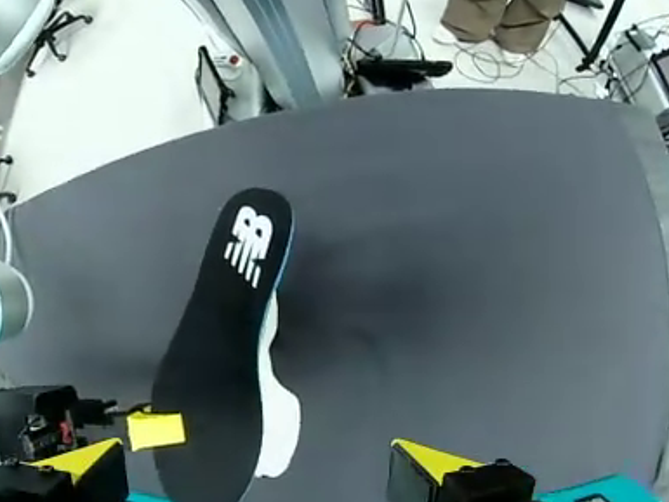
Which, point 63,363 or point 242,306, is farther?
point 63,363

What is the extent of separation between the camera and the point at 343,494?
0.454 meters

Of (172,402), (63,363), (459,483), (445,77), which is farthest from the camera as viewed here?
(445,77)

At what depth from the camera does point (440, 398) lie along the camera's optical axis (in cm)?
47.3

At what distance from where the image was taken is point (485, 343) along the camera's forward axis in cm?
48.3

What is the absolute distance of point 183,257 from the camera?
0.568 metres

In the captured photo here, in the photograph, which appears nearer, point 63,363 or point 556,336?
point 556,336

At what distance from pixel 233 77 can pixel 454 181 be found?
3.077 feet

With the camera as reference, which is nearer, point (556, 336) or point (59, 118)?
point (556, 336)

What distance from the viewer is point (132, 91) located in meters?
1.675

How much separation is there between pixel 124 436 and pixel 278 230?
19.4 cm

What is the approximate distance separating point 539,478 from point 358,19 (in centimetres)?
162.2

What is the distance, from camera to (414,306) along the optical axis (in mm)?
507

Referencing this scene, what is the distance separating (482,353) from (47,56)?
3.344 metres

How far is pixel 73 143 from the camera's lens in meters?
1.673

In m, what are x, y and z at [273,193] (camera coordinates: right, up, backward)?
(-0.047, 0.046, -0.288)

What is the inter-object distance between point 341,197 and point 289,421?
0.334 metres

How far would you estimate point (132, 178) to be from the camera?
62.2 cm

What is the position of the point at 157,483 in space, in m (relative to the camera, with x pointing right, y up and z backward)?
(-0.294, -0.400, -0.485)

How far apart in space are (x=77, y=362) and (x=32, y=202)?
437mm

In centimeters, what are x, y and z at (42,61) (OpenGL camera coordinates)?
(-218.1, 168.8, -197.8)

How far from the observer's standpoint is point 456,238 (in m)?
0.520

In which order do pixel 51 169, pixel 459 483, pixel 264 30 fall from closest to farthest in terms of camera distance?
pixel 459 483
pixel 264 30
pixel 51 169
